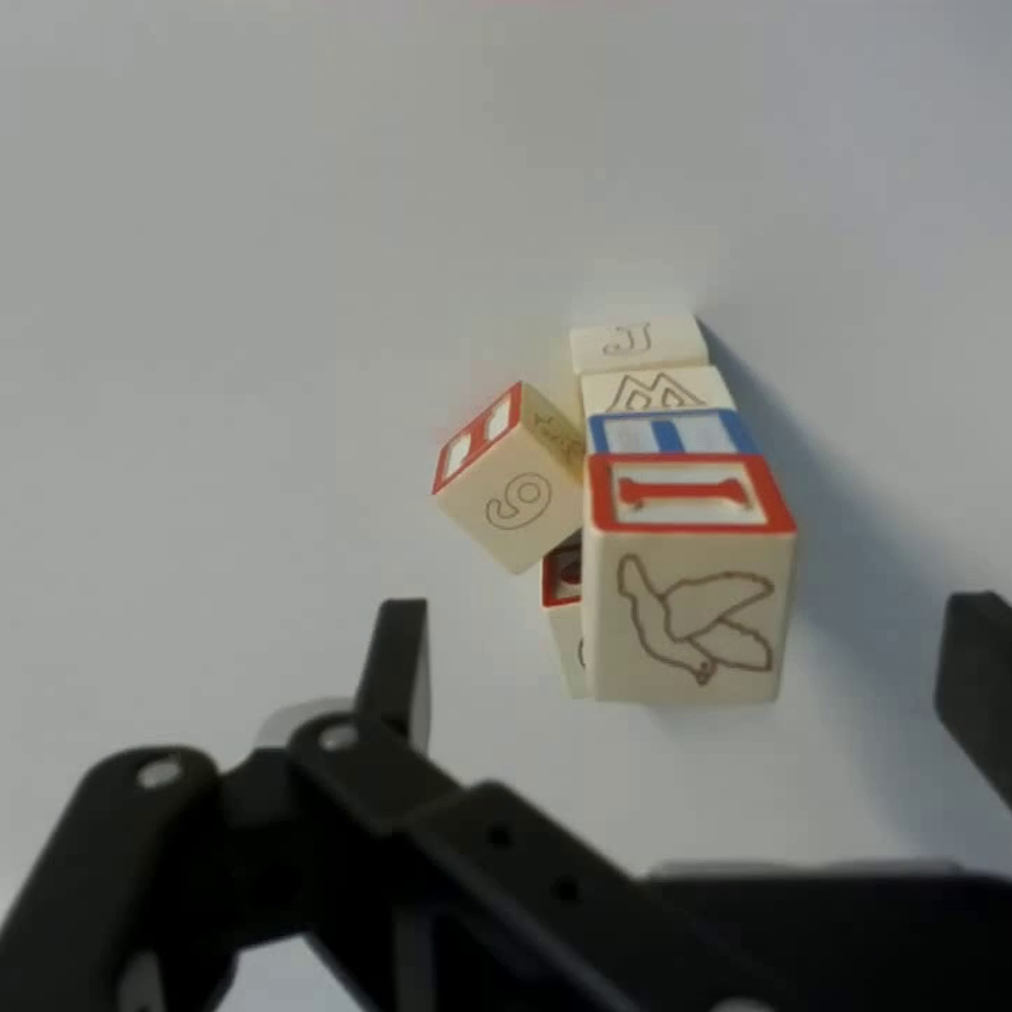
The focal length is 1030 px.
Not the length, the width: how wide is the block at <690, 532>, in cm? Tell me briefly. Looks like 3.2 cm.
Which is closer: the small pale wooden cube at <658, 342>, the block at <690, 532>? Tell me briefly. The block is nearer.
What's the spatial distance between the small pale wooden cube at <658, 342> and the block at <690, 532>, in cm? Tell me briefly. Around 8.8 cm.
